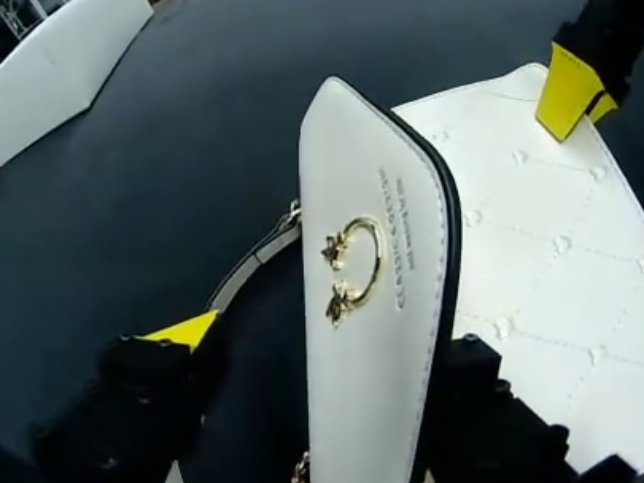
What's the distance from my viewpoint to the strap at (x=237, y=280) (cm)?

19.5 cm

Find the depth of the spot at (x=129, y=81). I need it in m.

0.395 m

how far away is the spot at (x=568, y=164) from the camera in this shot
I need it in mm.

127 mm

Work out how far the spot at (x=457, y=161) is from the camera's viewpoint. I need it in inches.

5.6 in

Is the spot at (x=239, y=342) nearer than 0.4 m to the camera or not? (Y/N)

Y

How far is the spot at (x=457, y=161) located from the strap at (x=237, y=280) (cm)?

13.7 cm

